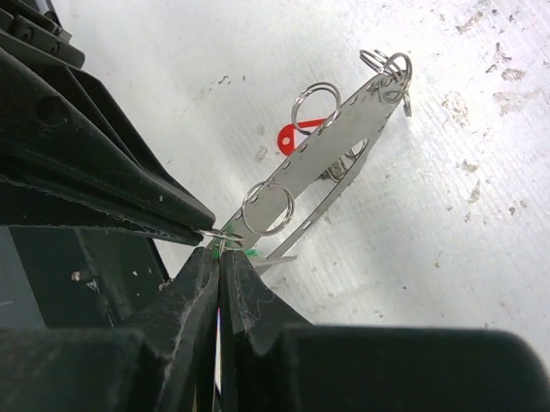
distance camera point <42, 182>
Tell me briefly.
About 11.6 cm from the camera.

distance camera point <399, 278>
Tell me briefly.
About 26.9 cm from the camera.

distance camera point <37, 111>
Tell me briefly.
About 10.4 cm from the camera.

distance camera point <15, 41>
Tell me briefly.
About 11.2 cm from the camera.

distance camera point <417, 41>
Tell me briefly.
About 26.5 cm from the camera.

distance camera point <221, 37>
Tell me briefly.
About 30.3 cm from the camera.

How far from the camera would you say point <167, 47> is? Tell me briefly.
I'd estimate 31.6 cm.

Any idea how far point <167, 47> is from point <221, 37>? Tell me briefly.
Around 4.6 cm, point to point.

